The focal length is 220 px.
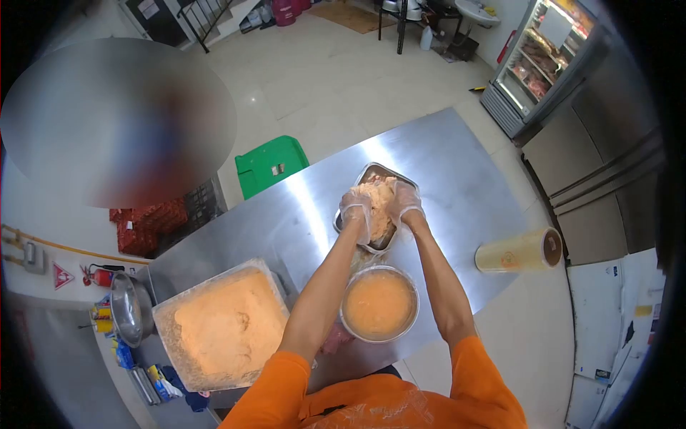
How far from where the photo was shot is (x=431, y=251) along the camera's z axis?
424 mm

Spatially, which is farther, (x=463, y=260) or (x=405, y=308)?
(x=463, y=260)

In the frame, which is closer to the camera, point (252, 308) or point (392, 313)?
point (392, 313)

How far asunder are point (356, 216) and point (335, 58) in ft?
7.70

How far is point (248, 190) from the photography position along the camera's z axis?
108.8 centimetres

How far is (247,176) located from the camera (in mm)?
1096

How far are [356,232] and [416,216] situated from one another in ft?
0.46

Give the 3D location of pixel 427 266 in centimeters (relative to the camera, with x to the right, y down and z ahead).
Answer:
(19.0, 10.1, 42.3)

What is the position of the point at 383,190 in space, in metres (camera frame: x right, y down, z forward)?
(0.138, -0.080, 0.628)

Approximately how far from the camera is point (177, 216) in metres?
1.50

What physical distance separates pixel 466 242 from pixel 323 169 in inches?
21.35

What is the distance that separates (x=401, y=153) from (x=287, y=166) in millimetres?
599

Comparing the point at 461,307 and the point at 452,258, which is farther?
the point at 452,258

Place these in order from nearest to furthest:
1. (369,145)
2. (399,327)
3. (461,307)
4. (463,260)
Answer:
(461,307), (399,327), (463,260), (369,145)

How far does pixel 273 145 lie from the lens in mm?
1126

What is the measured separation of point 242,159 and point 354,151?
712 mm

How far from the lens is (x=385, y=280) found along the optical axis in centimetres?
57.3

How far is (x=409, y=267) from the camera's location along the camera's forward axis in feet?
1.84

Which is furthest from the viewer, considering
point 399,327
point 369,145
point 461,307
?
point 369,145

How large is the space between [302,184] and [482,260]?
26.08 inches

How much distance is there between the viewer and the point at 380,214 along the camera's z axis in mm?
614

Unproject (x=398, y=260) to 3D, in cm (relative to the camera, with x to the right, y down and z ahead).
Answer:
(17.1, 11.6, 58.2)

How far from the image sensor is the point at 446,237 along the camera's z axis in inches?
25.39
